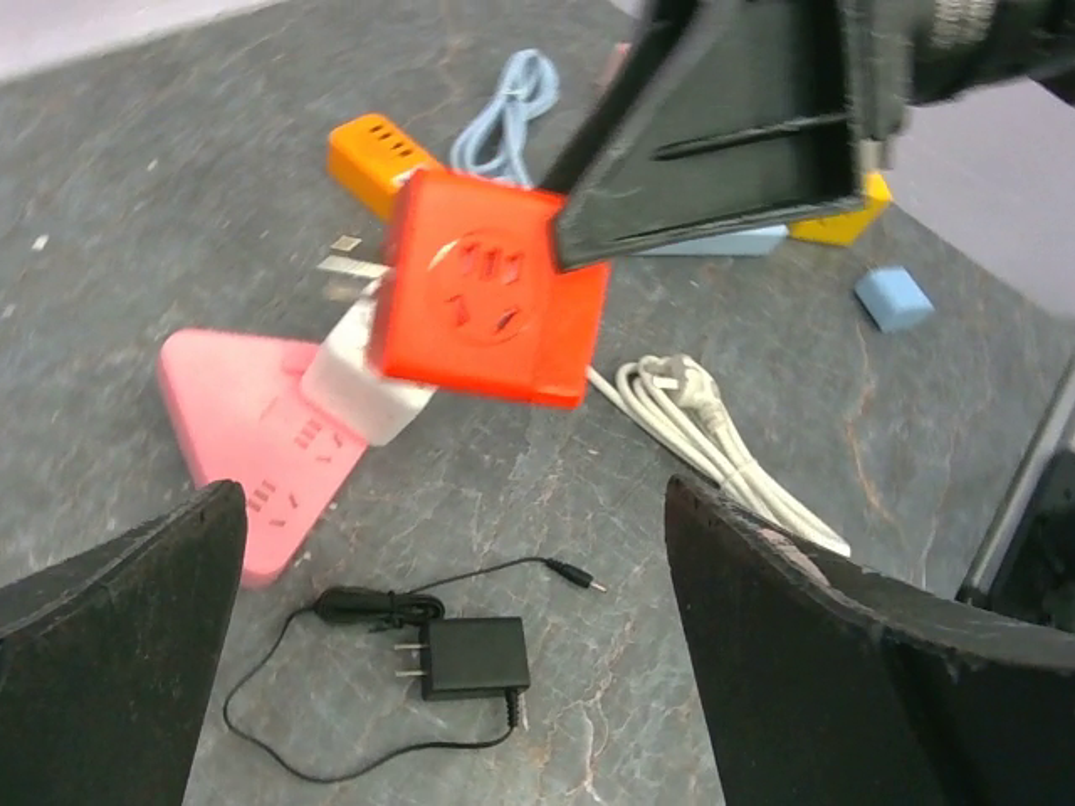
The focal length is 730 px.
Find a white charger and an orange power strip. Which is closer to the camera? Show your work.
White charger: at (368, 402), depth ≈ 35.3 cm
Orange power strip: at (373, 155), depth ≈ 51.2 cm
Comparison: 35.3 < 51.2
Answer: white charger
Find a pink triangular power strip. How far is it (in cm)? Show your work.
Pixel: (259, 440)
Opposite edges: (216, 331), (311, 528)
Apparent size = √((311 - 216)² + (528 - 331)²) = 219 px
True size ≈ 11.6 cm
Distance from the camera = focal length · true size / apparent size = 730 · 11.6 / 219 = 38.7 cm
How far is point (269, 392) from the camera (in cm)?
38.0
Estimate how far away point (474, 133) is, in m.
0.570
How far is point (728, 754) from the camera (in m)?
0.115
